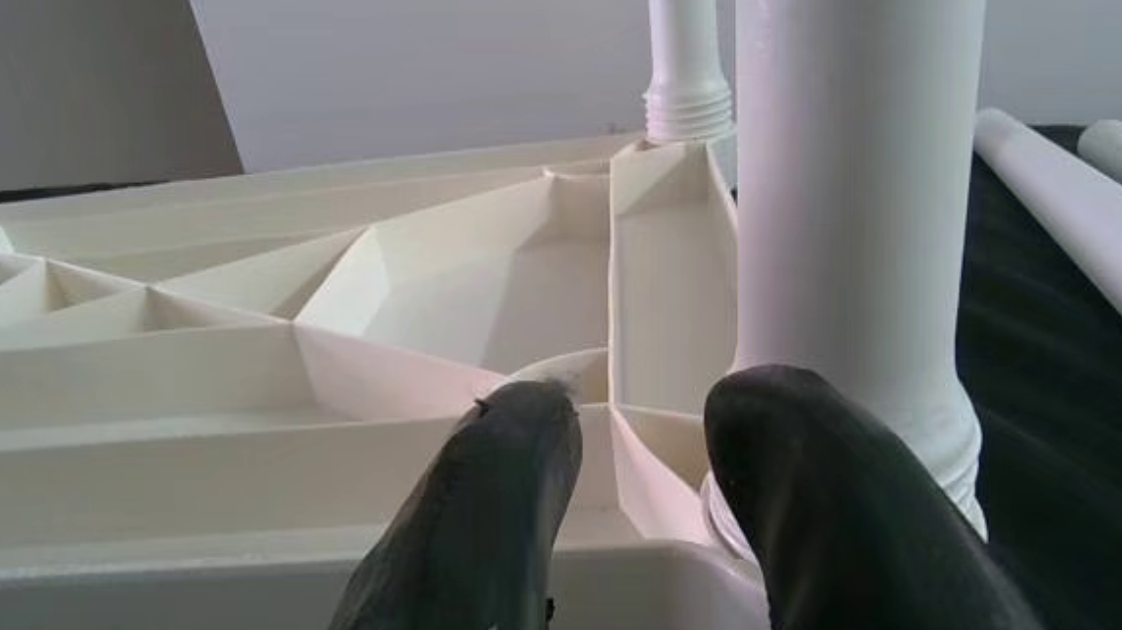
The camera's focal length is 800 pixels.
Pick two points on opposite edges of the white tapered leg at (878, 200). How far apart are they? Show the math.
Real size ≈ 3.2 cm
Edges: (740, 200), (966, 200)
Size in pixels = 966 − 740 = 226 px
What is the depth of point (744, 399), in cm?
9.0
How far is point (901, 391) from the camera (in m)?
0.12
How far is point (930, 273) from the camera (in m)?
0.12
